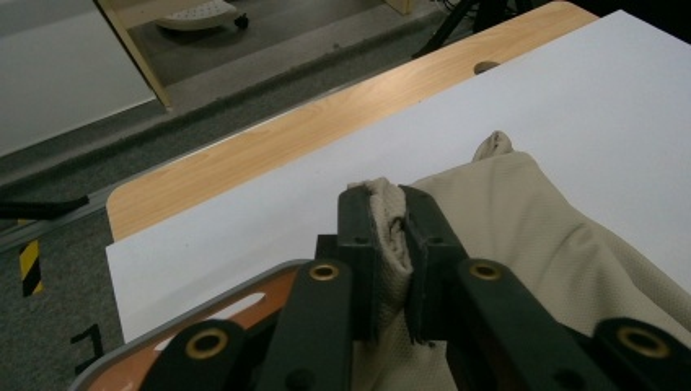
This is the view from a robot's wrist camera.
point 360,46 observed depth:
1.570 meters.
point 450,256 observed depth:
0.078 meters.
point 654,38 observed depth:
0.521 meters.
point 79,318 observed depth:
0.942 meters.
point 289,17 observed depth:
1.701 meters.
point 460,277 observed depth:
0.069 meters.
